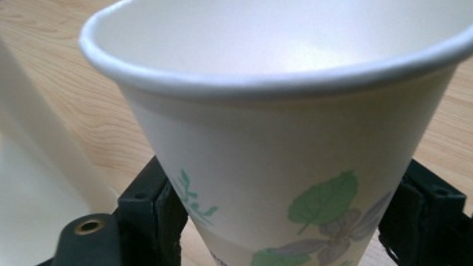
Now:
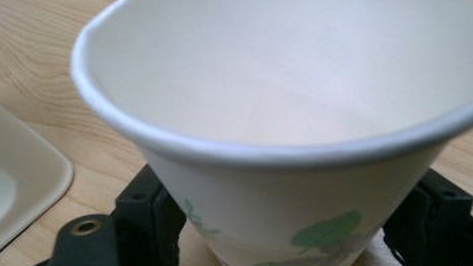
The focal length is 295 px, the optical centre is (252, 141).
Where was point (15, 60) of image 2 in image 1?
[66, 110]
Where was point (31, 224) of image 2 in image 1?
hidden
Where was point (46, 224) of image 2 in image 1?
hidden
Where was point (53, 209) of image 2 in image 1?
hidden
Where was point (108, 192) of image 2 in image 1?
hidden
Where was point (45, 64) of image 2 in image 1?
[91, 115]
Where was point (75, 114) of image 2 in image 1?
[119, 157]
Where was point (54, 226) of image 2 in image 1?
hidden
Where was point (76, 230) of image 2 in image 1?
on the gripper
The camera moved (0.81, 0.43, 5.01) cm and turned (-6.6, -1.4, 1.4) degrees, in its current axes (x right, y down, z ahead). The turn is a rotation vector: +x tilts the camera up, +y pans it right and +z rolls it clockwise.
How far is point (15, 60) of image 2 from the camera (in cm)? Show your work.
Same point in image 1: (66, 110)
Lens distortion: small
Corrected for the turn = (66, 110) rotated by (6.6, 1.4, -1.4) degrees = (72, 80)
Disparity in x = 72 - 15 = 57 px
Pixels from centre = 72 - 252 = -180 px
Depth = (focal length × move right - pixels from centre × move ahead) / disparity = (295 × 0.81 - (-180) × 5.01) / 57 = (238.95 - (-901.8)) / 57 = 1140.75 / 57 = 20.0 cm
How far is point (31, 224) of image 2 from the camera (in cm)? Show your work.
Same point in image 1: hidden, so can't triangulate
Depth by eye ≈ 12.3 cm
